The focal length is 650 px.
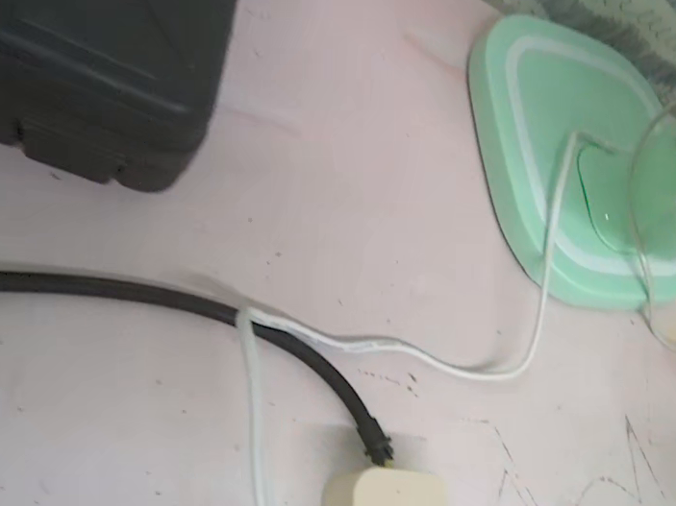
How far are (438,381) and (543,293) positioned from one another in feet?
0.261

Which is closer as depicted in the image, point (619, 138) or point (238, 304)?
point (238, 304)

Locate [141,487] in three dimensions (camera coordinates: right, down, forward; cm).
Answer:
(-7.0, 8.3, 25.3)

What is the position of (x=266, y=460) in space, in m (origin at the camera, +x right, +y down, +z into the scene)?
(-0.028, 0.081, 0.274)

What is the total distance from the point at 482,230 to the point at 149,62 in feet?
0.643

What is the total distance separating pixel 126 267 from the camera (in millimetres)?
284

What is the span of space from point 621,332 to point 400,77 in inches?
7.90

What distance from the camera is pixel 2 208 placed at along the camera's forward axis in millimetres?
276

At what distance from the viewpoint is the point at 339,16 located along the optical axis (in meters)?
0.391

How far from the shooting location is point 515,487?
1.013 feet

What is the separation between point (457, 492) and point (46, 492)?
0.547ft

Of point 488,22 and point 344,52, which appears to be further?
point 488,22

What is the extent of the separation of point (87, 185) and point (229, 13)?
8.6 centimetres

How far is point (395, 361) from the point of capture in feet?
1.028

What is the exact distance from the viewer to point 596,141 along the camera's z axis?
423 millimetres

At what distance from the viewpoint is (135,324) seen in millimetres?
277

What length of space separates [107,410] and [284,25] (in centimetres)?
20.8

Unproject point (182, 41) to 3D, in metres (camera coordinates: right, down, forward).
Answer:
(-0.051, -0.069, 0.259)

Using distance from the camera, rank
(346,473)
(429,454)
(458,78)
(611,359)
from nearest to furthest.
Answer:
(346,473) → (429,454) → (611,359) → (458,78)

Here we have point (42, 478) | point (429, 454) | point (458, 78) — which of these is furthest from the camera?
point (458, 78)

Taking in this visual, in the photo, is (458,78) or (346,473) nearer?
(346,473)

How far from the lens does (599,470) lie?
0.333 metres

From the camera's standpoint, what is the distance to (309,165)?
0.340 meters
